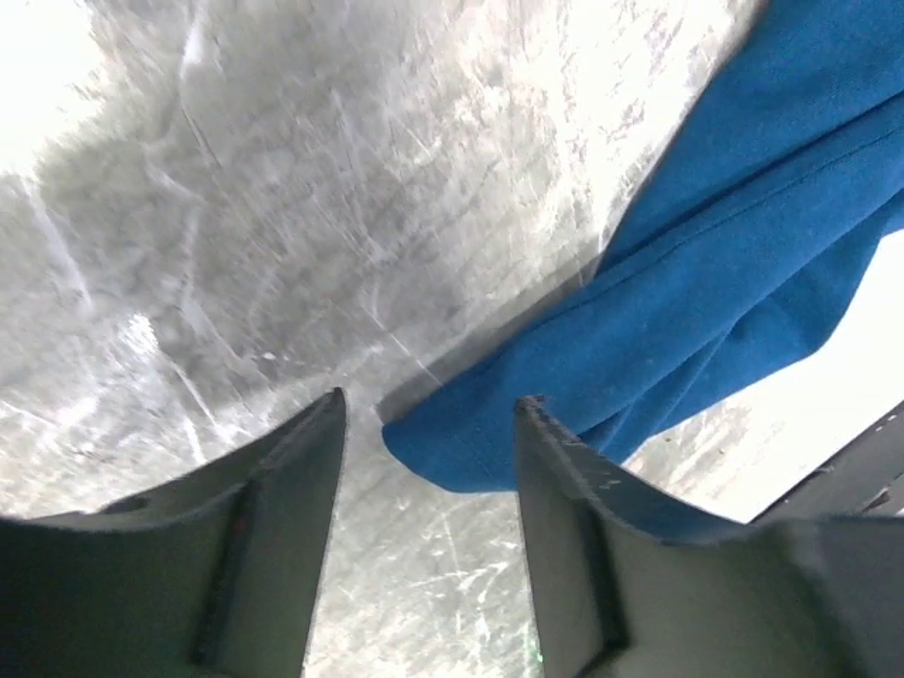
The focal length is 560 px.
<question>Within 1.8in, is the end effector aimed at the blue cloth seen at (736, 262)?
A. No B. Yes</question>
<answer>A</answer>
<question>0.75in forward along the gripper axis — would that still leave it short of the blue cloth seen at (736, 262)?
A. Yes B. No</question>
<answer>A</answer>
